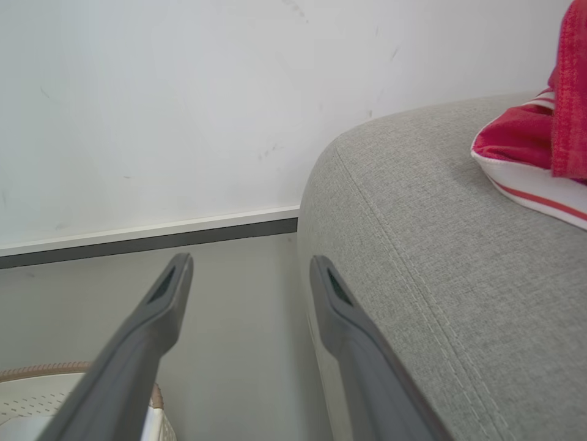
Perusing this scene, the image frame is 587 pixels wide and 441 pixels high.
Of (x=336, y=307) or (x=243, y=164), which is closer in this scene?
(x=336, y=307)

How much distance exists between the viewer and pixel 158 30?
0.447 metres

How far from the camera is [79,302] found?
0.567 m

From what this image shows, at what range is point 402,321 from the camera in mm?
172

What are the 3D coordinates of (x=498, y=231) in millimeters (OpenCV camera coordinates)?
(112, 6, 177)

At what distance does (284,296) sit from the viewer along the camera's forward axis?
0.569 metres

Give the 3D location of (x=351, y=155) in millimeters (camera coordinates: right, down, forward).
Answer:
(54, -61, 297)

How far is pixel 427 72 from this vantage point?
0.543 metres

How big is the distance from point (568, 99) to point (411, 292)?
116 mm

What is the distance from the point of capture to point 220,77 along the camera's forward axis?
49.8 centimetres

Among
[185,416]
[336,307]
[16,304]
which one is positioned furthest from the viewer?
[16,304]

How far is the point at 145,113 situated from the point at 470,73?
56.2cm

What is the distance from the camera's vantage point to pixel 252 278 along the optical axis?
1.993 feet

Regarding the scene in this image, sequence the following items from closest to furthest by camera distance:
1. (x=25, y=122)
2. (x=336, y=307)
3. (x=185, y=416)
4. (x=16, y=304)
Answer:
1. (x=336, y=307)
2. (x=185, y=416)
3. (x=25, y=122)
4. (x=16, y=304)

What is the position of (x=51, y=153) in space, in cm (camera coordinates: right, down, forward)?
(-46.1, -13.1, 52.0)

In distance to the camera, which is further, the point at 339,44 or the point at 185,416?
the point at 339,44

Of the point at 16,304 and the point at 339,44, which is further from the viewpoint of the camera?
the point at 16,304

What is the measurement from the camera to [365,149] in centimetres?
29.2

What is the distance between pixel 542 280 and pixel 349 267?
4.30 inches

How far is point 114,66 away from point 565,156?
0.562 meters

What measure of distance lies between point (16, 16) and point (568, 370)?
694 mm

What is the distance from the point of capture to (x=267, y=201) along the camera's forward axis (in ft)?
2.135

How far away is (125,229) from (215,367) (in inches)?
14.97
